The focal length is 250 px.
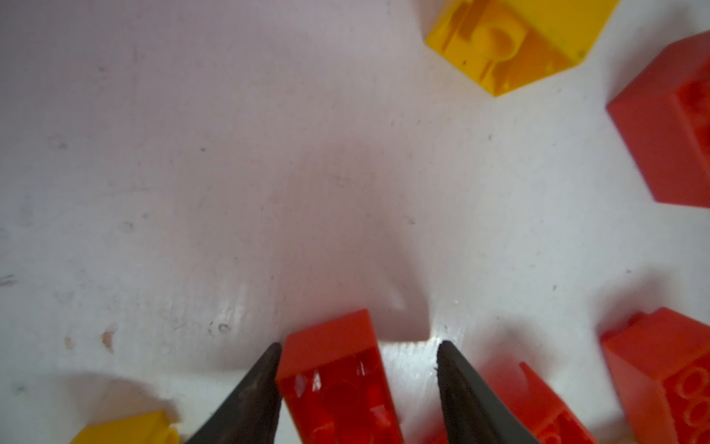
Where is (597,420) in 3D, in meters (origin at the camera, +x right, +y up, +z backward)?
(0.121, -0.095, -0.125)

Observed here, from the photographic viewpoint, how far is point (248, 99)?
78 mm

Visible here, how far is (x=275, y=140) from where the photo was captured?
0.082 meters

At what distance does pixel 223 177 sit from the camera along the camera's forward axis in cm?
8.2

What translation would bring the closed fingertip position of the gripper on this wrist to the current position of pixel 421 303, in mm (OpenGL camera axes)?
(26, 19, -5)

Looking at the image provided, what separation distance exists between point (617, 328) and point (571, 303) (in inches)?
1.15

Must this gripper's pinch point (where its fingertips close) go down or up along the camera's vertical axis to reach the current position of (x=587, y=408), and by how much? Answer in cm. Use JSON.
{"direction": "down", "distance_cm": 3.7}

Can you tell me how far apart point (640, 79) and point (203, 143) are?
0.152 meters

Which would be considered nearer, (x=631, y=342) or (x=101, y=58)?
(x=101, y=58)

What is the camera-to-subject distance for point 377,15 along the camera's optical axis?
78mm

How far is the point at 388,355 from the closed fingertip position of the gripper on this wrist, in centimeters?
1.6

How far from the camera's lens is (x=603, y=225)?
0.100m

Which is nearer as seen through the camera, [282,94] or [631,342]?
[282,94]

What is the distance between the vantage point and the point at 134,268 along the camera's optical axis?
84 mm

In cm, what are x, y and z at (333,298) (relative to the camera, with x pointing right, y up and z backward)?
(-0.9, -2.9, -9.5)

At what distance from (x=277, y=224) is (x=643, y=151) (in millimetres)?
137

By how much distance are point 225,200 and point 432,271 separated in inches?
3.13

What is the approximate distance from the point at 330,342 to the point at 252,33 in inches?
3.75

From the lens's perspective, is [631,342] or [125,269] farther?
[631,342]

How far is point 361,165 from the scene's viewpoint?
86 millimetres

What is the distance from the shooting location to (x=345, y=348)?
0.080m

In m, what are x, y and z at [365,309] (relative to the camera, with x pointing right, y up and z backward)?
(0.004, -0.033, -0.097)

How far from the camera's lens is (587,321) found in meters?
0.110

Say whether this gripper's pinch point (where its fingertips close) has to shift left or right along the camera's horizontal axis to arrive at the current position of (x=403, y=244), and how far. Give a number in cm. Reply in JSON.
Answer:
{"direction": "right", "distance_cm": 1.8}
